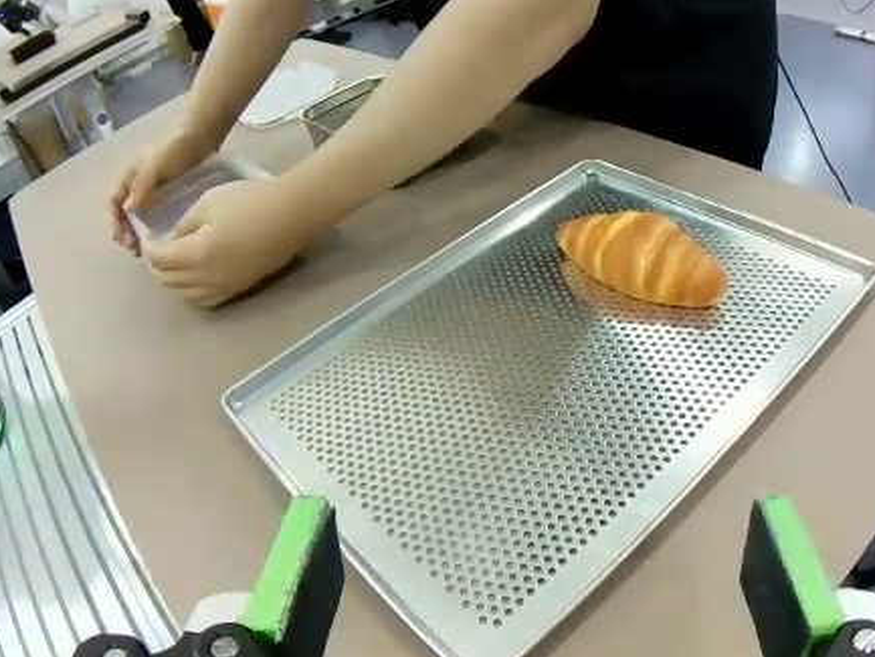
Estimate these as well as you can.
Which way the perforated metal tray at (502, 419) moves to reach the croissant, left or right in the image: right.
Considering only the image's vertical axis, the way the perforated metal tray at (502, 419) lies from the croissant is down.
